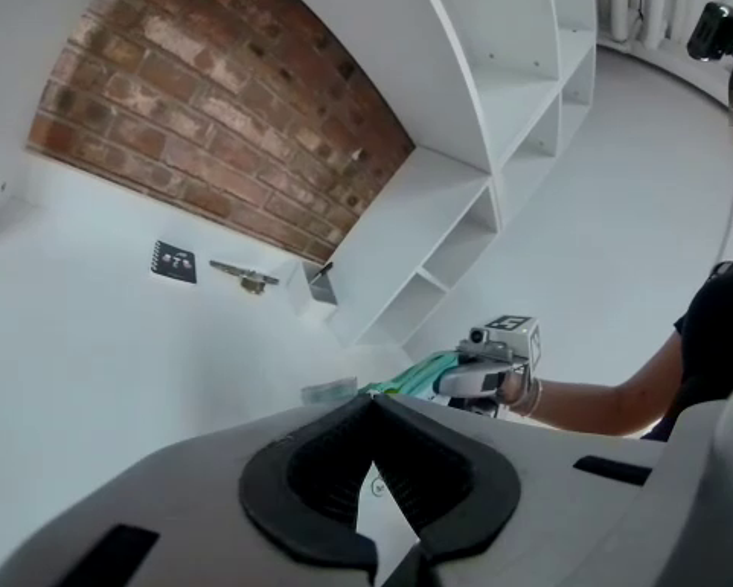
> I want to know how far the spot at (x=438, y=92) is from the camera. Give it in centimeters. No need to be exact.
28cm.
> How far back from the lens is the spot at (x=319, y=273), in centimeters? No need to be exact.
I'd say 59cm.
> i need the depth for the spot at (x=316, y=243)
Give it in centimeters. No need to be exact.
I'd estimate 68cm.
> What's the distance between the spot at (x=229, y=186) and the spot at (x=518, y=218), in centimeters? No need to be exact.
Roughly 96cm in a straight line.
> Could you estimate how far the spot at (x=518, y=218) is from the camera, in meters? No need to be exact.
That's 0.78m.
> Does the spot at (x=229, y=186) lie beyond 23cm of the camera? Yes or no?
Yes
